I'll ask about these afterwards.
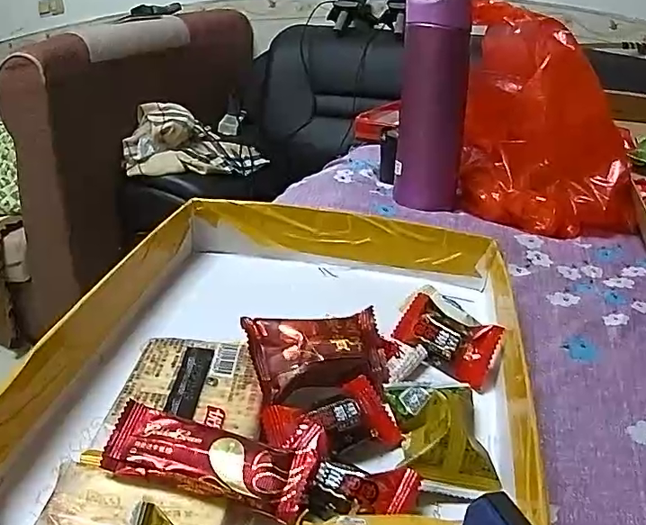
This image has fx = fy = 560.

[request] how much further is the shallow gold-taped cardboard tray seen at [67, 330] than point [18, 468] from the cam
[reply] About 1.8 inches.
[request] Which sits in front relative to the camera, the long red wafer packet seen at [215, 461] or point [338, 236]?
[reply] The long red wafer packet seen at [215, 461] is closer to the camera.
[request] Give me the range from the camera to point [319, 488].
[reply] That's 8.1 inches.
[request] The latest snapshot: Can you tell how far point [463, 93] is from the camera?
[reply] Around 19.2 inches.
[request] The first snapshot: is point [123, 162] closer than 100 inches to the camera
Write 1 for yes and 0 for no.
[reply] 1
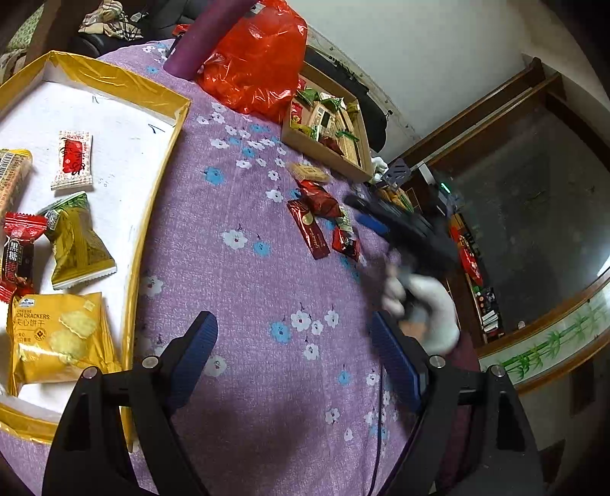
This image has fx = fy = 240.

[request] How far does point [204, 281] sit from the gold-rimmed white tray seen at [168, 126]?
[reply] Roughly 7.4 inches in a straight line.
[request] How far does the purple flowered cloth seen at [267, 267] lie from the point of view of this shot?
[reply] I'd estimate 9.4 inches.
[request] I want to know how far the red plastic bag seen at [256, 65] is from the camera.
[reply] The red plastic bag seen at [256, 65] sits about 11.5 inches away.
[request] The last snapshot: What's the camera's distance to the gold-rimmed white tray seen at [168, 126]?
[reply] Close to 8.6 inches.
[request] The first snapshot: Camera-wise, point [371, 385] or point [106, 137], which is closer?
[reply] Point [371, 385] is nearer.
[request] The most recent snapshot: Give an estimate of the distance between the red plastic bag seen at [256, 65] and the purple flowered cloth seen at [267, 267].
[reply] Close to 12.8 inches.
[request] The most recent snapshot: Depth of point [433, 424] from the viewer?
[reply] Roughly 1.7 inches.
